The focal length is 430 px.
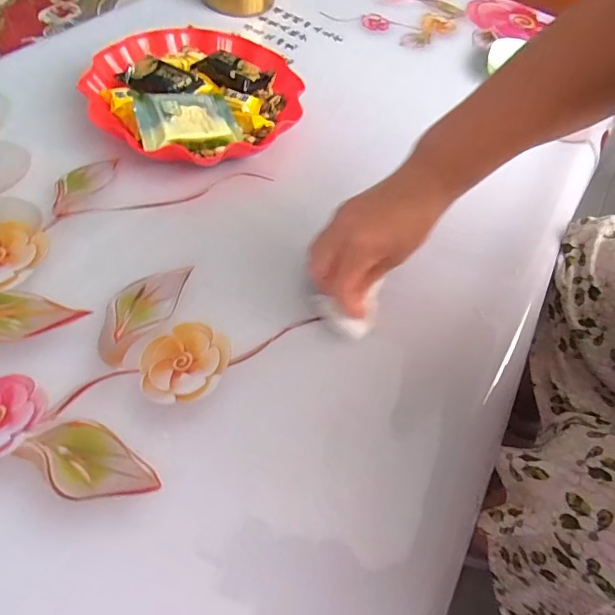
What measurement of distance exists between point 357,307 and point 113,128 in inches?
12.05

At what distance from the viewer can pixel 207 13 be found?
65.7 cm

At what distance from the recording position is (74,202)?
419 mm

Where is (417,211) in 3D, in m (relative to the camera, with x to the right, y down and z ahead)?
(0.084, -0.073, 0.325)

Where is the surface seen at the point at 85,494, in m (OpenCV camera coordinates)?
(-0.149, 0.125, 0.286)

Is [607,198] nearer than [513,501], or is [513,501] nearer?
[513,501]

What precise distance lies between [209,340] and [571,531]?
12.22 inches

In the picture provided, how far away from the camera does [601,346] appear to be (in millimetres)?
463

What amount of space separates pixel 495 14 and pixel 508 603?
918 mm

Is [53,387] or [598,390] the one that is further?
[598,390]

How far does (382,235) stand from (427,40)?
0.55m

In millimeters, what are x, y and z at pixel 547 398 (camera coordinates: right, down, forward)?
(282, 108, 502)

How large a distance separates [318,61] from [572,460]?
59.4 centimetres

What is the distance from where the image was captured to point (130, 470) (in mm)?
299

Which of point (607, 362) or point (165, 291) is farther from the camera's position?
point (607, 362)

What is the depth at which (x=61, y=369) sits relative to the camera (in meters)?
0.33

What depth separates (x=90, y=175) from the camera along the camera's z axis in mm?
443

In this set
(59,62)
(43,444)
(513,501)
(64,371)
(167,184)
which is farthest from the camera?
(59,62)

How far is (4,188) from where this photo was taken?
42.2 centimetres

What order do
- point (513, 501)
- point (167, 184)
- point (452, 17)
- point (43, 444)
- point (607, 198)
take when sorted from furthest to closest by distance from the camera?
point (607, 198), point (452, 17), point (167, 184), point (513, 501), point (43, 444)

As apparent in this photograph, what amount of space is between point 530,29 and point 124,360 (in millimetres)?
884

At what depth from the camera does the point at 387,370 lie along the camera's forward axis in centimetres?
57.9

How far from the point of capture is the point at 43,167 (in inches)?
17.53
